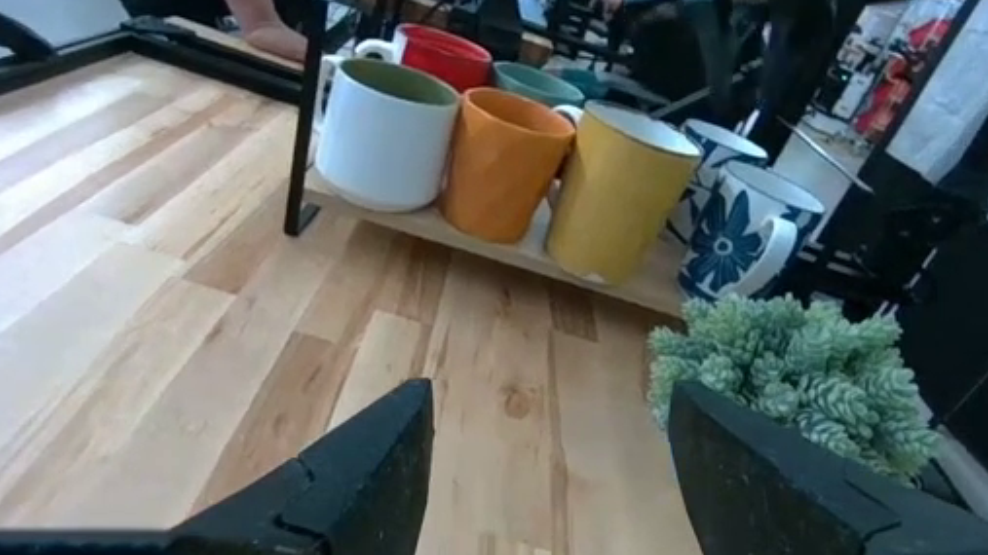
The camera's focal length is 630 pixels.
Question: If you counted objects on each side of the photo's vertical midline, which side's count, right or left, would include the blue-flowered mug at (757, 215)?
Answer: Right.

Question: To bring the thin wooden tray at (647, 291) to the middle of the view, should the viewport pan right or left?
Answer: Right.

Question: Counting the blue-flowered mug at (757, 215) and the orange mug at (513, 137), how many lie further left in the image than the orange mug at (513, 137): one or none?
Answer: None.

